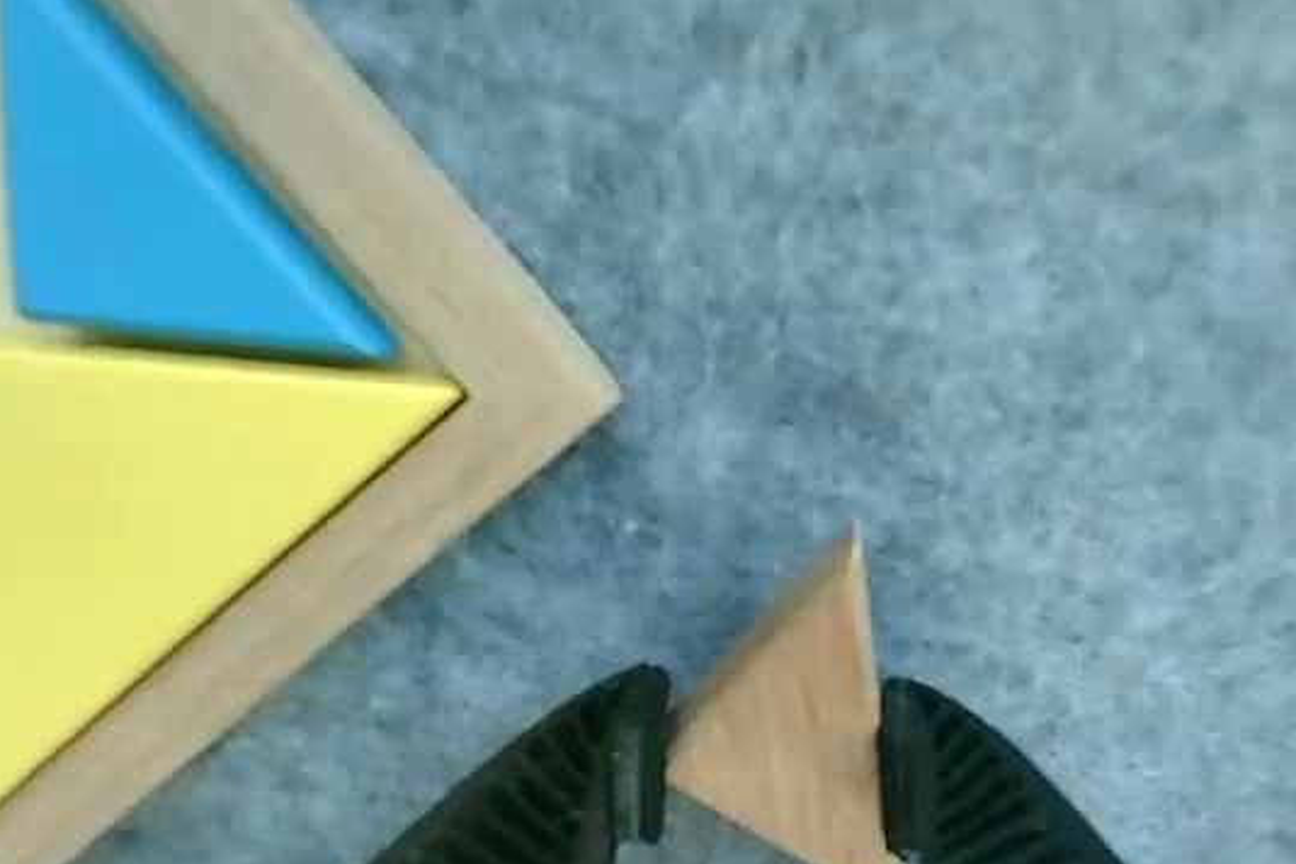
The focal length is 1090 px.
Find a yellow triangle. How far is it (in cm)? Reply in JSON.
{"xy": [149, 481], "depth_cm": 10.8}
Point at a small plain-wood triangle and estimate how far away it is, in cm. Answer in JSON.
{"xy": [780, 731], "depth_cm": 11.2}
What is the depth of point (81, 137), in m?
0.100
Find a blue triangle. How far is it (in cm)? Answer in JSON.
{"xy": [149, 239], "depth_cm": 10.2}
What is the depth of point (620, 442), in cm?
11.7
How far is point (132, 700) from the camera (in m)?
0.116
